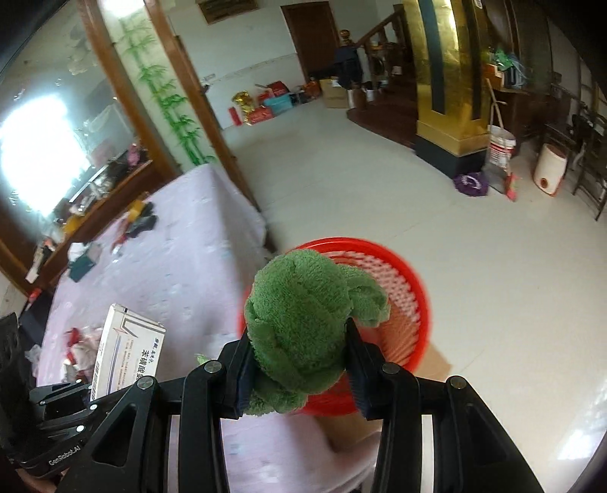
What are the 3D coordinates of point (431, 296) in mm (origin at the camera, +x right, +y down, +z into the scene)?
(638, 166, 989)

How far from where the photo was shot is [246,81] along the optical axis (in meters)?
3.138

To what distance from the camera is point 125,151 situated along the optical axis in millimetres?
755

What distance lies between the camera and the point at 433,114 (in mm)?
1238

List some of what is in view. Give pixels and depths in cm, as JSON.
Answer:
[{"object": "balled green cloth", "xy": [303, 325], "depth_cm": 9.5}]

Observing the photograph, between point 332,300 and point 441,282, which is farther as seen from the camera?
point 441,282

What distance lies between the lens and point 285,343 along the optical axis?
95mm

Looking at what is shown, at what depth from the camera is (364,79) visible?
2.138m

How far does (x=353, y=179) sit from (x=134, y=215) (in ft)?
4.972

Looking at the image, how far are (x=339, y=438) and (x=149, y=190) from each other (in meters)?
1.099

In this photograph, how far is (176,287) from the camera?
1.204 feet

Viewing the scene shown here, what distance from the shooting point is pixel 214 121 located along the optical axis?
79.6cm

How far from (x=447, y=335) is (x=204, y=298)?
100.4 centimetres

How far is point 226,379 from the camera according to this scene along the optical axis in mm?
74

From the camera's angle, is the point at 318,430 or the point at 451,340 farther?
the point at 451,340

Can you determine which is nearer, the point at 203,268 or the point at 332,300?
the point at 332,300

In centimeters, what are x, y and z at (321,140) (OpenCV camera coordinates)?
(23.7, -131.2, 225.8)

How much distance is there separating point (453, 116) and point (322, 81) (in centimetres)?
233.5
